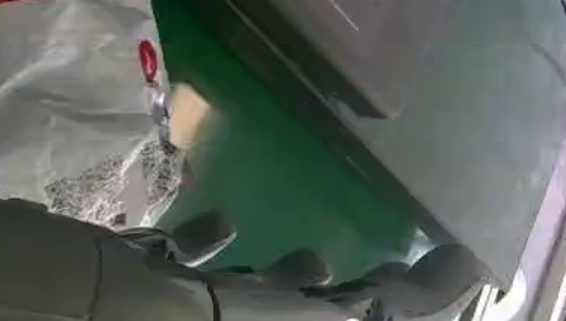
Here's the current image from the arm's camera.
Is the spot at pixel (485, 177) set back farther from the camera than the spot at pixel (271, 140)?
yes

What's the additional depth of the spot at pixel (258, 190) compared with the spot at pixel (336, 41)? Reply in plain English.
The spot at pixel (258, 190) sits 0.094 meters further back.

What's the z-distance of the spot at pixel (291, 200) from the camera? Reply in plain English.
Maybe 0.387 meters.

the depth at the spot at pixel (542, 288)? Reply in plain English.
I'd estimate 1.917 meters.

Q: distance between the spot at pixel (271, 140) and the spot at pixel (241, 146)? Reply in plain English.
approx 0.022 meters

